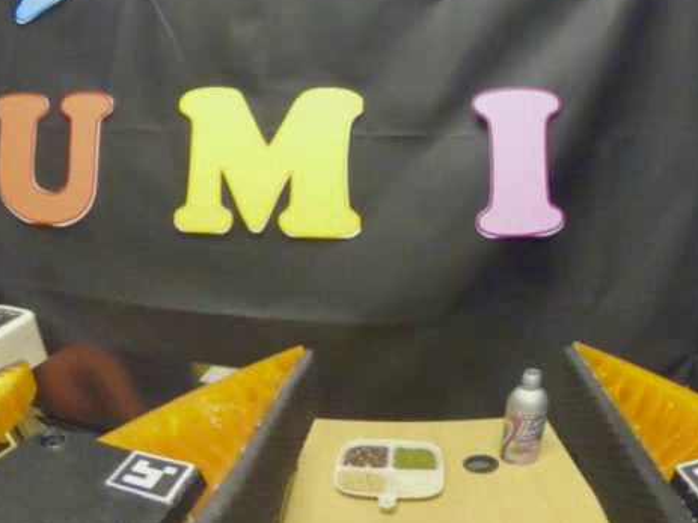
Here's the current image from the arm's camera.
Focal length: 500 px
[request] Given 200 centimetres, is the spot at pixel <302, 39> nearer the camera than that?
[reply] yep
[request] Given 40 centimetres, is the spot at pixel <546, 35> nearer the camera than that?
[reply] nope
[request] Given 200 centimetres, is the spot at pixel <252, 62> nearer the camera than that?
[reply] yep
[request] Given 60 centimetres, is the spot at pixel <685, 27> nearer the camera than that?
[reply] nope
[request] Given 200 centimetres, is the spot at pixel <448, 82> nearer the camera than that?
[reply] yep
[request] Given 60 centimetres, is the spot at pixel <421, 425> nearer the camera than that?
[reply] nope
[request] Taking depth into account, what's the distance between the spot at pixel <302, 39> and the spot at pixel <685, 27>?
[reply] 84.2 centimetres
